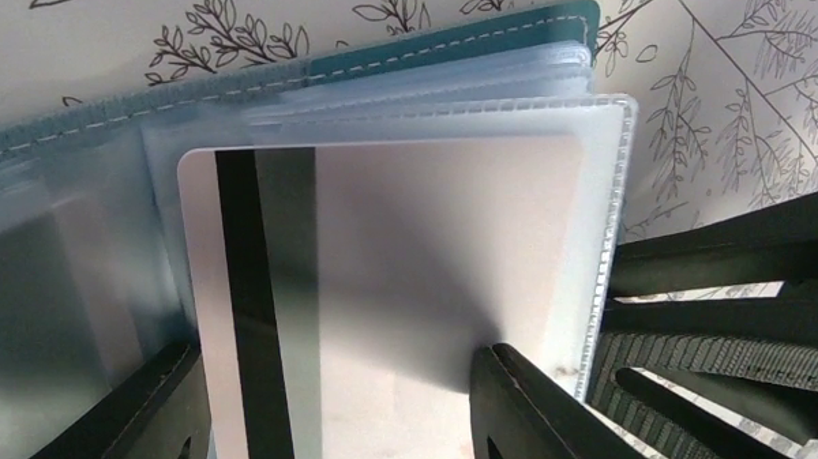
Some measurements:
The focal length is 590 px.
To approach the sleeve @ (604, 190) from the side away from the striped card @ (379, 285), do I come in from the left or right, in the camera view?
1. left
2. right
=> 2. right
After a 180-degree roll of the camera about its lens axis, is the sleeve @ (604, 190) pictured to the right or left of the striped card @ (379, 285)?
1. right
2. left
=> 2. left
